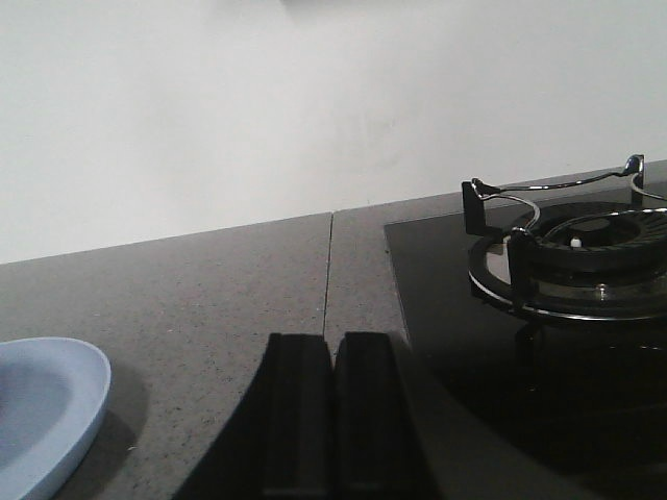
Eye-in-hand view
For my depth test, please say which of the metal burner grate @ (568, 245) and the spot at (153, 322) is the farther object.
The spot at (153, 322), it's more distant.
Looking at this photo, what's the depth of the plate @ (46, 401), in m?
Around 0.341 meters.
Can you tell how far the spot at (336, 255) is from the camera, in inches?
I'd estimate 20.6 inches.
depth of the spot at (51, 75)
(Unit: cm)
Estimated at 63.2 centimeters.
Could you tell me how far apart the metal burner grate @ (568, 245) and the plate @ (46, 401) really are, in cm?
Roughly 37.0 centimeters.
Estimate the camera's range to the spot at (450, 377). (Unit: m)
About 0.300 meters from the camera.
